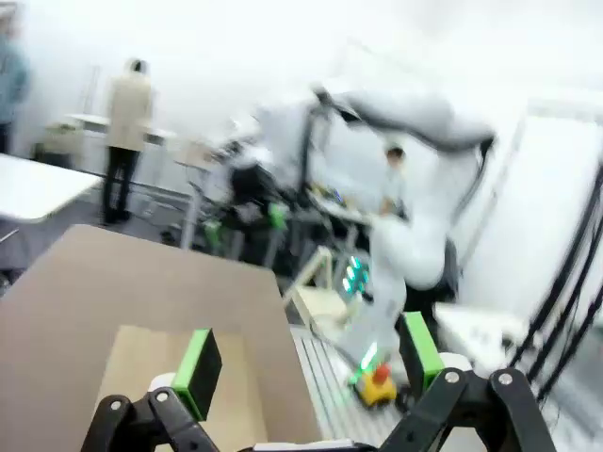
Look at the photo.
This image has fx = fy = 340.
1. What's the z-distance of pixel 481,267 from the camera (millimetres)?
Roughly 2556 mm from the viewpoint.
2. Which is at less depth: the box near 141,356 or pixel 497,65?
The box near 141,356 is closer.
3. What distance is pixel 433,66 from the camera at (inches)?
I'd say 150 in.
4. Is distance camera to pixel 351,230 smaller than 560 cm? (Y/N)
Y.
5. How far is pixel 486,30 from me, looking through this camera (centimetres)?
290 cm.
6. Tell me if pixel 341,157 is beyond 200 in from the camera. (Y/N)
N.
